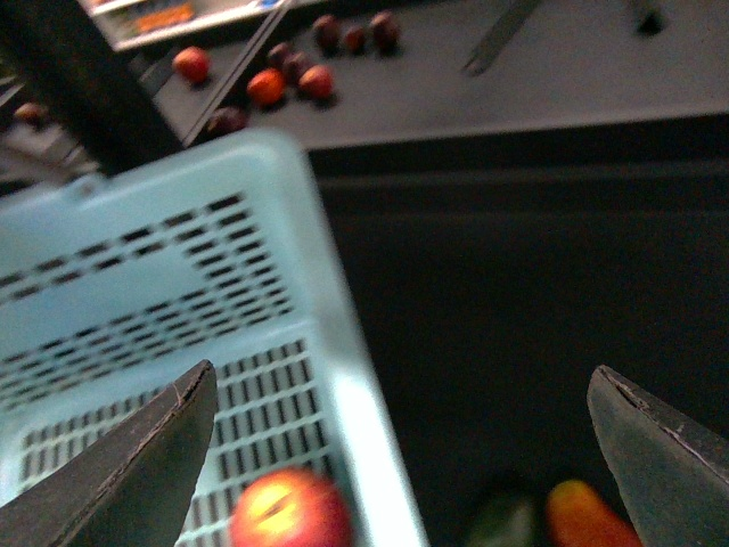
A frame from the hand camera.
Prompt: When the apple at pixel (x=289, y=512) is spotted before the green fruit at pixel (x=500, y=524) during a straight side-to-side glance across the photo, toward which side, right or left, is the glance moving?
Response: right

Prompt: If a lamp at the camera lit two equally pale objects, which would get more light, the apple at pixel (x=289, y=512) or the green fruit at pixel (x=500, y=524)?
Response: the apple

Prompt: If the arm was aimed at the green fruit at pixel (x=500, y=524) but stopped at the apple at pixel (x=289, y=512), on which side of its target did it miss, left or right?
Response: left

